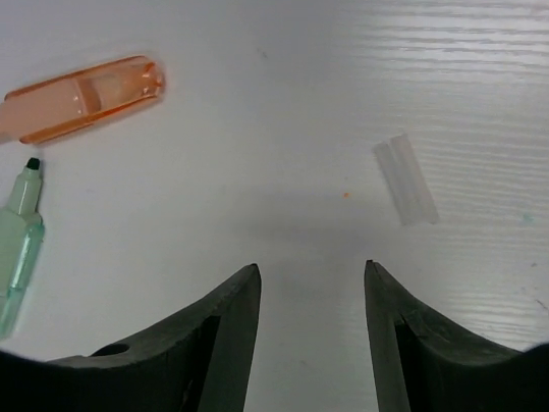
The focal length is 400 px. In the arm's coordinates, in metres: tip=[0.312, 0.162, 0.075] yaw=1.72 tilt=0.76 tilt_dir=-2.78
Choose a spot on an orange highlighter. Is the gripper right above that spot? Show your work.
Orange highlighter: pixel (40, 112)
Spot straight below the gripper: (334, 247)
Offset right in the picture ≈ -0.143 m
Offset up in the picture ≈ 0.067 m
Picture right, in the arm's axes = (cos(yaw), sin(yaw)) = (cos(1.72), sin(1.72)) = (-0.149, 0.989)
Picture up, in the arm's axes = (-sin(yaw), cos(yaw)) = (-0.989, -0.149)
Move = offset right · picture right + offset up · picture up = -0.143 · (-0.149, 0.989) + 0.067 · (-0.989, -0.149) = (-0.045, -0.151) m
New position = tip + move = (0.312, 0.162) + (-0.045, -0.151) = (0.267, 0.011) m
Distance to move = √((-0.045)² + (-0.151)²) = 0.158 m
Lined up (within 0.02 m)? 0.158 ≥ 0.02, so no
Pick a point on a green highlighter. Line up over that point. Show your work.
Green highlighter: pixel (21, 227)
Spot straight below the gripper: (334, 247)
Offset right in the picture ≈ -0.169 m
Offset up in the picture ≈ 0.008 m
Picture right, in the arm's axes = (cos(yaw), sin(yaw)) = (cos(1.72), sin(1.72)) = (-0.149, 0.989)
Picture up, in the arm's axes = (-sin(yaw), cos(yaw)) = (-0.989, -0.149)
Move = offset right · picture right + offset up · picture up = -0.169 · (-0.149, 0.989) + 0.008 · (-0.989, -0.149) = (0.017, -0.168) m
New position = tip + move = (0.312, 0.162) + (0.017, -0.168) = (0.329, -0.006) m
Distance to move = √(0.017² + (-0.168)²) = 0.169 m
Lined up before moving (within 0.02 m)? 0.169 ≥ 0.02, so no
